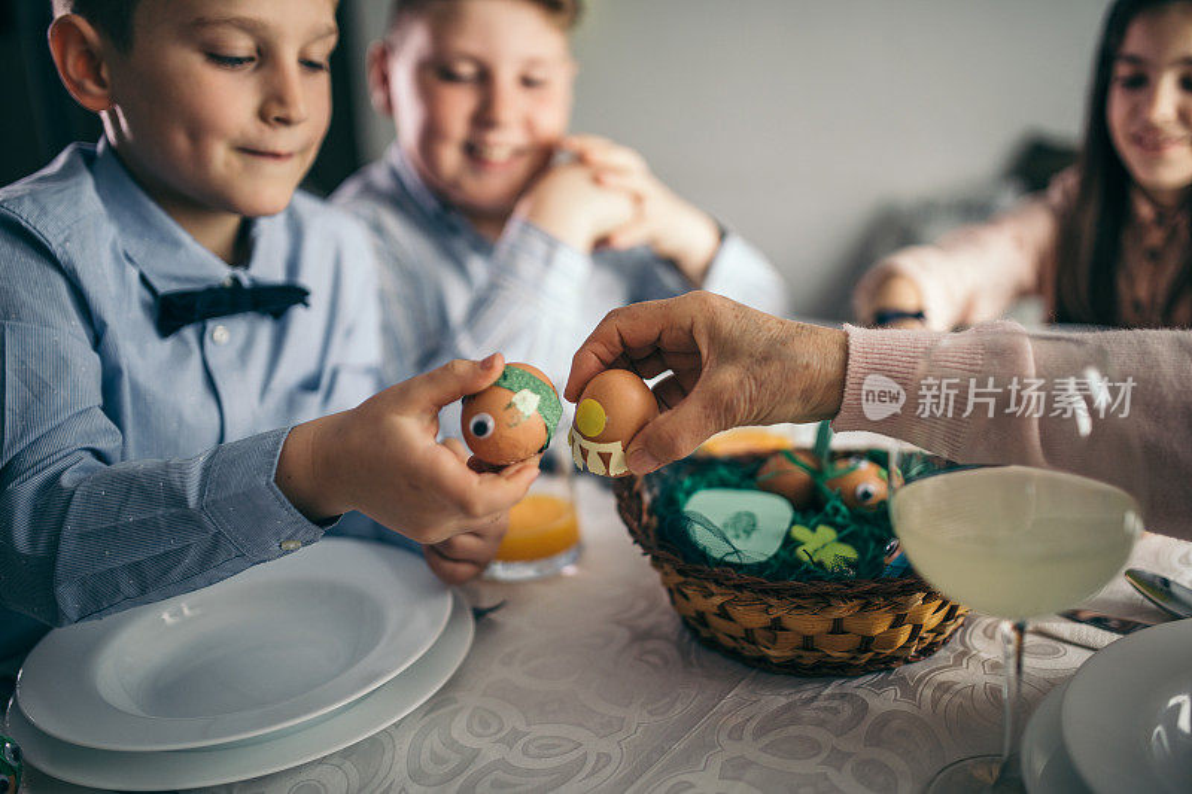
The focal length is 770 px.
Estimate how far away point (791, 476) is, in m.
0.757
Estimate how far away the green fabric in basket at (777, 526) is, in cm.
65.9
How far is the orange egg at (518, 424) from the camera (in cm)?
62.4
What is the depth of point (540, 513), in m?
0.800
